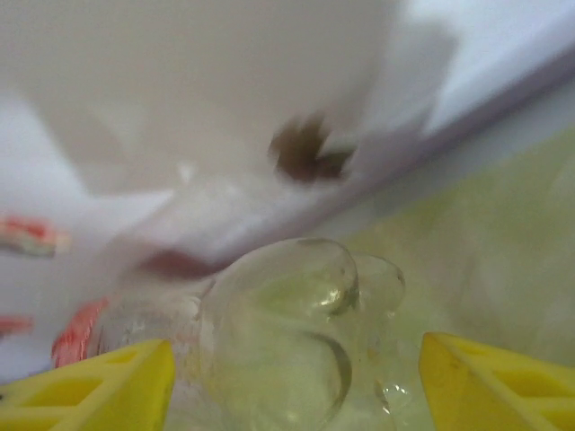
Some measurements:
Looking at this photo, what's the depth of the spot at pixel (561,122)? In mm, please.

98 mm

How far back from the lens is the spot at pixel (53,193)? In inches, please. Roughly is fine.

6 in

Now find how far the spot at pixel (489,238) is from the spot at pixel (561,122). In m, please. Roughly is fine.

0.04 m

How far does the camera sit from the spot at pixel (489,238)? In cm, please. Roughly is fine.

10 cm

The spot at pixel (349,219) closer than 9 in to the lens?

yep

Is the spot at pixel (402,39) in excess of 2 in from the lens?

yep

